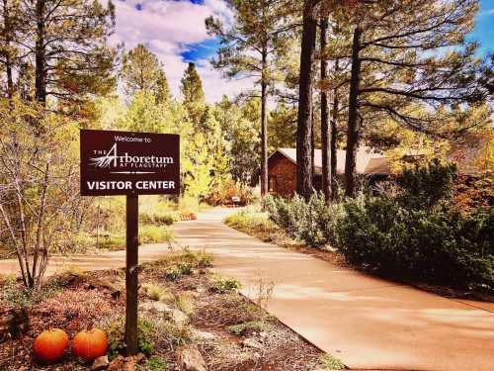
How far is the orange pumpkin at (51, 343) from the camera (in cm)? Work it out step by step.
Opposite edges: (32, 345), (69, 345)
Actual span ≈ 29.2 cm
Apparent span = 69 - 32 = 37 px
Focal length ≈ 340 px
Depth = focal length · actual span / apparent span = 340 · 29.2 / 37 = 268.3 cm
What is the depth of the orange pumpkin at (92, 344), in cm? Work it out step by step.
Opposite edges: (71, 344), (108, 344)
Actual span ≈ 29.6 cm
Apparent span = 108 - 71 = 37 px
Depth = focal length · actual span / apparent span = 340 · 29.6 / 37 = 272.0 cm
